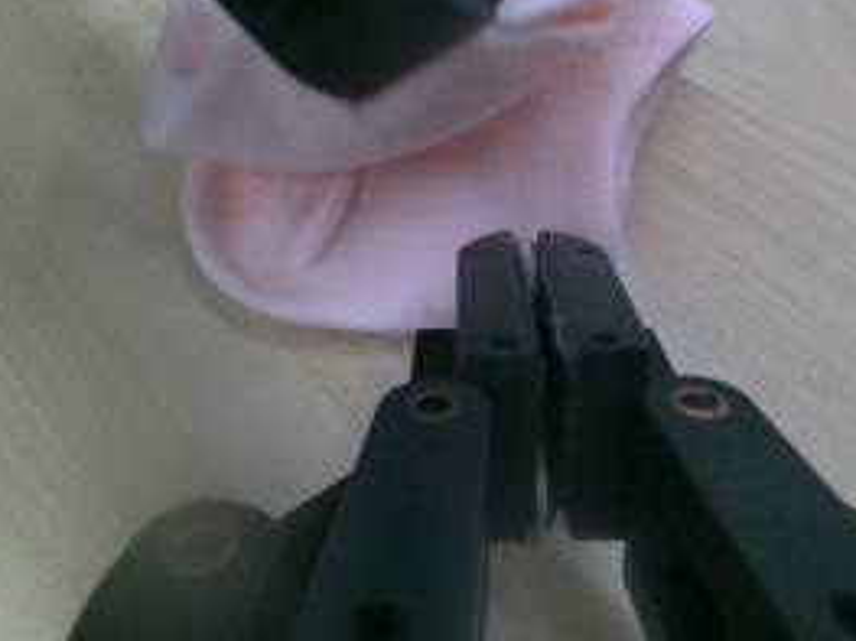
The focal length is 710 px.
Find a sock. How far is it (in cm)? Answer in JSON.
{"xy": [460, 203], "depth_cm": 11.5}
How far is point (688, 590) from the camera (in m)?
0.062
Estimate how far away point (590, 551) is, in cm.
9.6
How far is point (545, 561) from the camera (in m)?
0.096
